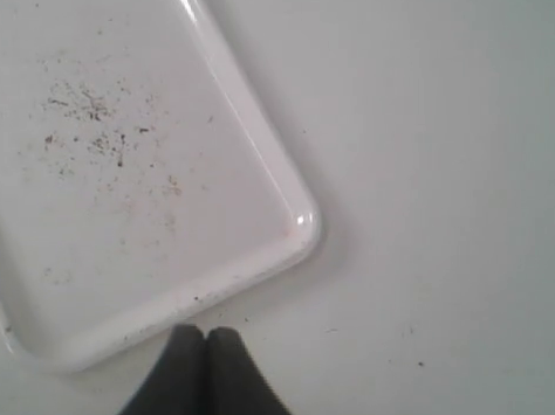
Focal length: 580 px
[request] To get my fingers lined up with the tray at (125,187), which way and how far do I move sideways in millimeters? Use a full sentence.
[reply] The arm's lateral step to align the jaws with the tray is 44mm left.
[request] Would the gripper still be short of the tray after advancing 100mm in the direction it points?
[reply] Yes
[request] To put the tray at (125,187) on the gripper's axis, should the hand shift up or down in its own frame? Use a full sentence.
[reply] To aim directly at the tray at (125,187), the end effector must shift, in its own frame, down.
